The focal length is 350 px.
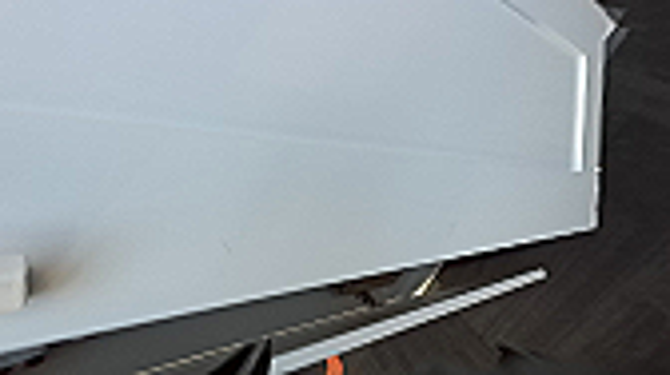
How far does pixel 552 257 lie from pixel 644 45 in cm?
43.8

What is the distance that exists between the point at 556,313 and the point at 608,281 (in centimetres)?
12.4

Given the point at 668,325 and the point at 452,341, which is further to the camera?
the point at 452,341

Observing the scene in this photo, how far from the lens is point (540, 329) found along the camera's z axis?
76.8cm

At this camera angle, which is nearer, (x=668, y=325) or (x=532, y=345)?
(x=668, y=325)

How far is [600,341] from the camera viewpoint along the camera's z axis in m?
0.685

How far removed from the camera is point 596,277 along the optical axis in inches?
27.21

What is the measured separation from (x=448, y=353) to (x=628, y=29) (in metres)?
0.834

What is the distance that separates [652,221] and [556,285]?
0.212m

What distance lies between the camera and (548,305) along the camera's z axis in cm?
75.7

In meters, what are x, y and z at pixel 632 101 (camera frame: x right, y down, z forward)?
(0.576, -0.167, 0.648)

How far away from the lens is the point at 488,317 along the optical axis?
0.860m

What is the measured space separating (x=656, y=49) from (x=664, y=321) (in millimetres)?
486

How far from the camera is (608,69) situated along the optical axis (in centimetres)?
68.3

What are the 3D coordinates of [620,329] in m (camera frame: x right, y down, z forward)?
(0.565, 0.265, 0.661)

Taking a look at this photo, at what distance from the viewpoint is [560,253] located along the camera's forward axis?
29.10 inches

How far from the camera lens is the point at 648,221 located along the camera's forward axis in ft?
2.069

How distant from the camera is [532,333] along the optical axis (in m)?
0.781

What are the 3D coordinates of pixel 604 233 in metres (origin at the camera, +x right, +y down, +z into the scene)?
(0.549, 0.084, 0.681)

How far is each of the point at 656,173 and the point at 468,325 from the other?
0.521 metres
